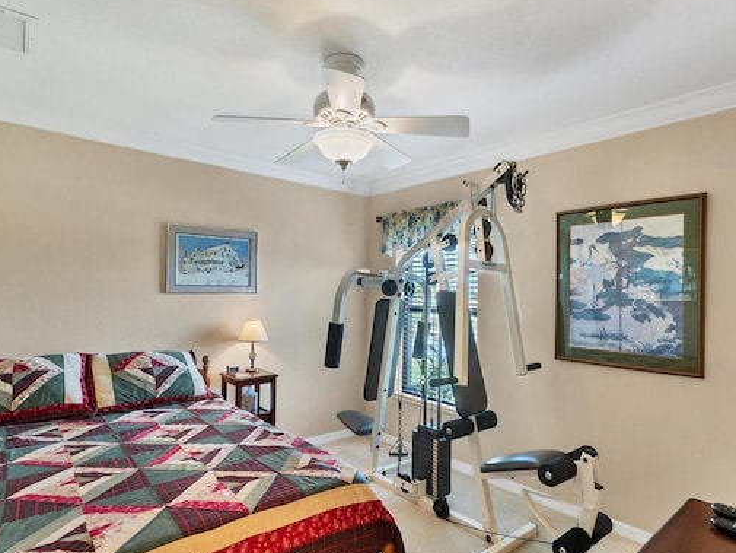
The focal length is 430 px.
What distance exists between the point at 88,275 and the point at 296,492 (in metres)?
2.27

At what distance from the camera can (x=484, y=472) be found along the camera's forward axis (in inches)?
91.7

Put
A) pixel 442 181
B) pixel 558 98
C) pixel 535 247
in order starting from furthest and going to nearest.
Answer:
pixel 442 181
pixel 535 247
pixel 558 98

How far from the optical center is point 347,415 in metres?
3.22

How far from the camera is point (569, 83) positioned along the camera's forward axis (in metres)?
2.19

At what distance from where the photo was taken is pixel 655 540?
3.73 feet

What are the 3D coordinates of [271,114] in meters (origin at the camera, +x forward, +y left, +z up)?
(2.64, 0.58, 0.98)

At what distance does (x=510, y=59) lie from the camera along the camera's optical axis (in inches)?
77.7

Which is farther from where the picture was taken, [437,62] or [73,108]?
[73,108]

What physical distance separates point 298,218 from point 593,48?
2.66 meters

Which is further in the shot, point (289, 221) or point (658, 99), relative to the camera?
point (289, 221)

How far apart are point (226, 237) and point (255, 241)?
0.25 meters

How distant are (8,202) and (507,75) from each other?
9.76ft

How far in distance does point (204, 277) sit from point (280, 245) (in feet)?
2.35

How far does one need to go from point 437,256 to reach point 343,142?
1.00 metres

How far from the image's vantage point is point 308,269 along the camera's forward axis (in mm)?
3978

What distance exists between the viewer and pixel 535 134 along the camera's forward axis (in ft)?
9.41

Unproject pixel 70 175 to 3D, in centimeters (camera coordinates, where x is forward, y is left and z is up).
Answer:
(289, 193, 65)

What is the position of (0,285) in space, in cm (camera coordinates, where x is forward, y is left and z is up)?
(266, 220, -6)

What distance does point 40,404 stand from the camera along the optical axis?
235 cm

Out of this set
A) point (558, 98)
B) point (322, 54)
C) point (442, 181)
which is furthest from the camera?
point (442, 181)

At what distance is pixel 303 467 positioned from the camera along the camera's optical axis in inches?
67.7

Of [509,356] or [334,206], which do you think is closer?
[509,356]
